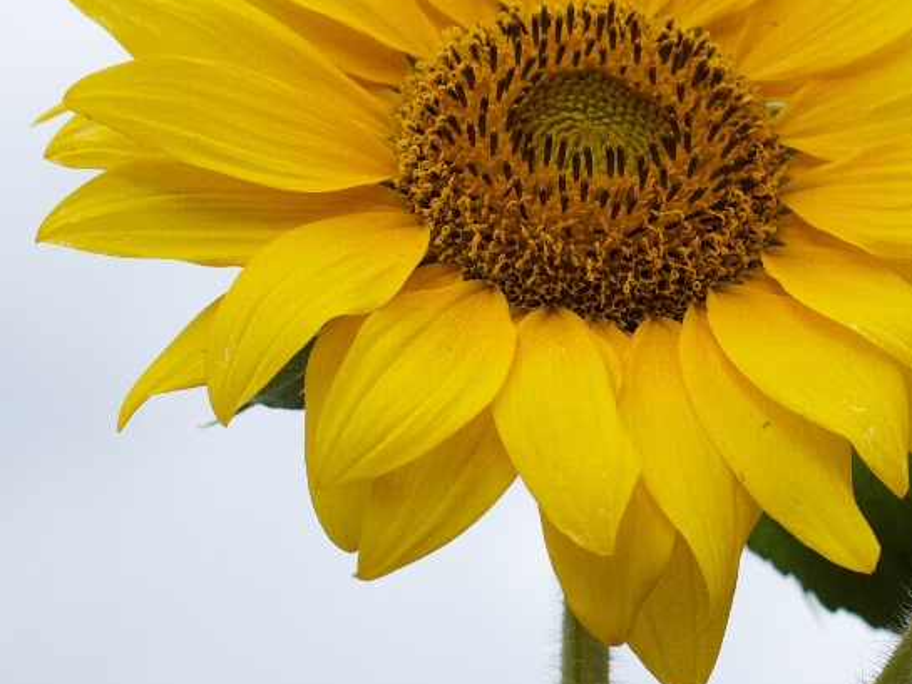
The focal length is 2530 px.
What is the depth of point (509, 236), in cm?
35.3
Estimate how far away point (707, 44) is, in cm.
38.3
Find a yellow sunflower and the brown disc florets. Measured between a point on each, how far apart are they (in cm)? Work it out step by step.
Yellow sunflower: at (601, 184), depth ≈ 36.3 cm
Brown disc florets: at (588, 159), depth ≈ 36.9 cm
Gap across the image ≈ 0.4 cm
Depth gap = 36.9 − 36.3 = 0.6 cm
Distance = √(gap across the image² + depth gap²) = √(0.4² + 0.6²) = 0.7 cm
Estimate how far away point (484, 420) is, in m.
0.32
